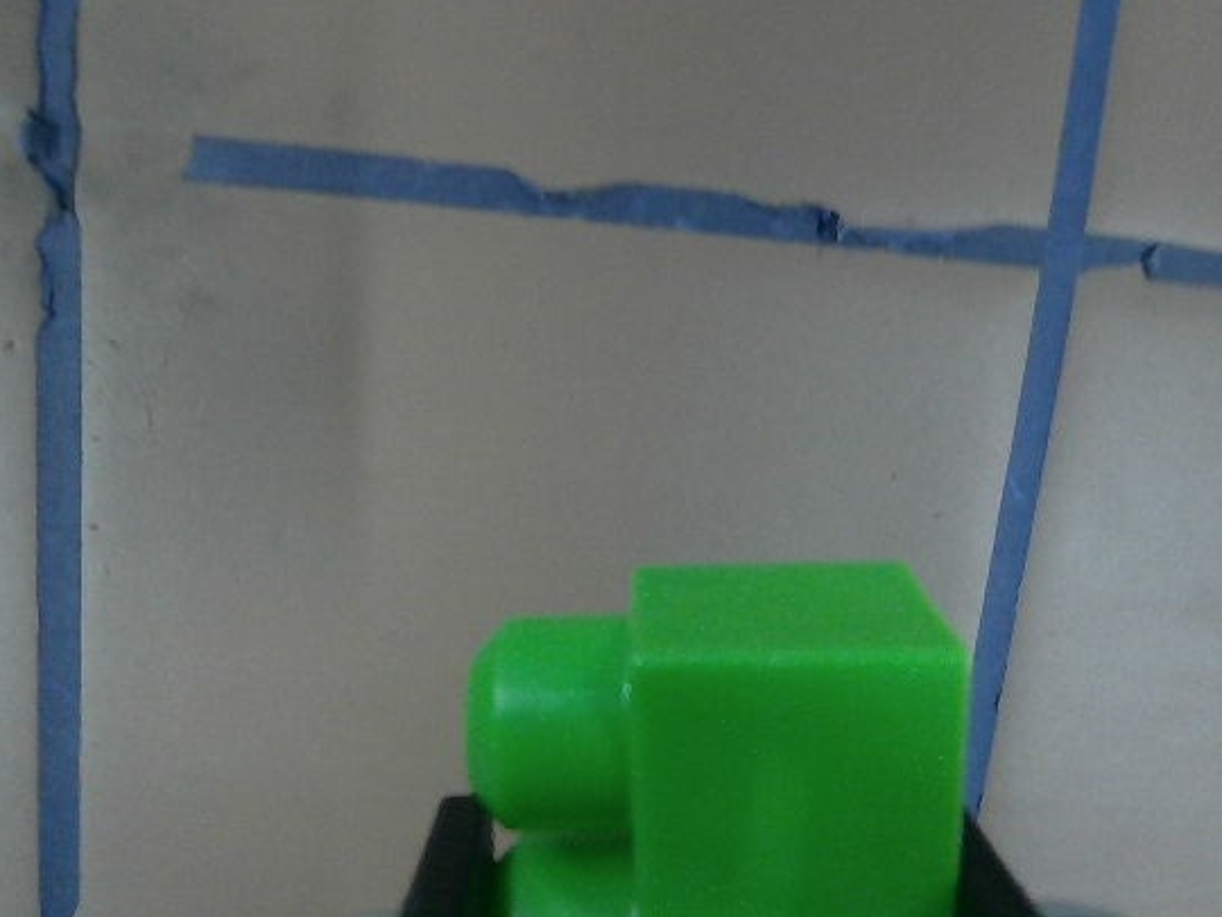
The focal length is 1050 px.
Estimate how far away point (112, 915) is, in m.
0.274
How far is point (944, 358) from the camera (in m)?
0.266
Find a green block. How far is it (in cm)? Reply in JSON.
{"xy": [752, 736], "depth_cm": 12.1}
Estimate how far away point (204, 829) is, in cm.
27.2
